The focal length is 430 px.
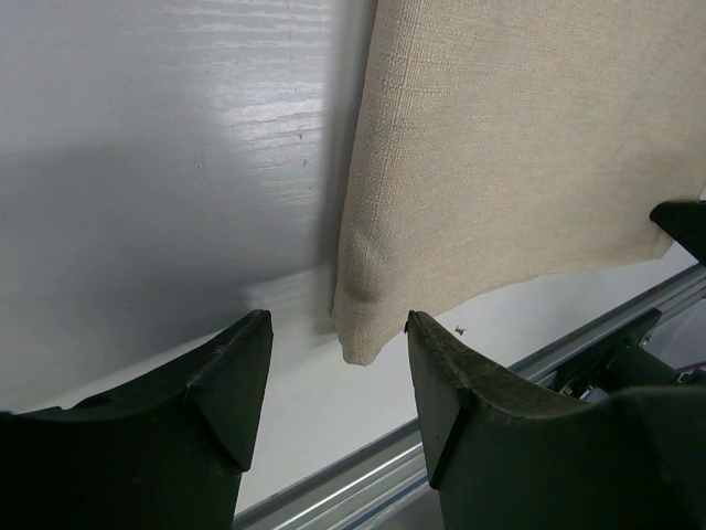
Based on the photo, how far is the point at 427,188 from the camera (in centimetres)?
15.9

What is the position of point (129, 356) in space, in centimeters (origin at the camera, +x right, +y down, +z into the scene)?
(-7.1, 2.6, 13.4)

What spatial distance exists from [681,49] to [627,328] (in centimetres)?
33.2

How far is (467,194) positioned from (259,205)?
0.291 ft

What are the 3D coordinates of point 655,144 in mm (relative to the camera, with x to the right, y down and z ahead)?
(174, -74, 248)

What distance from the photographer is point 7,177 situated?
0.301 feet

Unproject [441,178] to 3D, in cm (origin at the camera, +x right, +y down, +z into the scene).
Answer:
(3.2, -3.5, 16.1)

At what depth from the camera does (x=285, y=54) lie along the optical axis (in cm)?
11.1

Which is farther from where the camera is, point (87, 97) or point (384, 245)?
point (384, 245)

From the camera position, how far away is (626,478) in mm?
38

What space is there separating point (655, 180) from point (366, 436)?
9.51 inches

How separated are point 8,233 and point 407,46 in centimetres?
11.2

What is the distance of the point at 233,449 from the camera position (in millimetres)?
105

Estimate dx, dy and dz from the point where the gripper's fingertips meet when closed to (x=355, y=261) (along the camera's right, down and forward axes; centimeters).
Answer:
(0.6, -2.0, 0.8)

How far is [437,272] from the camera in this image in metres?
0.196

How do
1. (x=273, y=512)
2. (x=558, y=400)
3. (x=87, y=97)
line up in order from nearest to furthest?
(x=558, y=400) → (x=87, y=97) → (x=273, y=512)

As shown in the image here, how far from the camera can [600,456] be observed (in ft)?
0.136

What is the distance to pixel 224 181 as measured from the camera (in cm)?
12.0

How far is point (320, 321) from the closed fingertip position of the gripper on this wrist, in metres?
0.029

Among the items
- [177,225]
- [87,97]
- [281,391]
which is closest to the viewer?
[87,97]

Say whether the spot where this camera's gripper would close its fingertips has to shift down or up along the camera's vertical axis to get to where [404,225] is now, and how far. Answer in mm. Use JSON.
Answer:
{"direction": "up", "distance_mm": 33}

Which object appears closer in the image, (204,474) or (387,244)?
(204,474)

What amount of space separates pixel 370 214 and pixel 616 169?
0.561 feet

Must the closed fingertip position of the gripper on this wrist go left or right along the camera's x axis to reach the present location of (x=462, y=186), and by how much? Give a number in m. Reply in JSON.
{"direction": "right", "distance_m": 0.049}

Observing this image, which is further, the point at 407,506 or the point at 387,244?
the point at 407,506

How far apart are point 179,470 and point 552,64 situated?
0.591 ft

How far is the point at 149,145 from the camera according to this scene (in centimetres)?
10.4
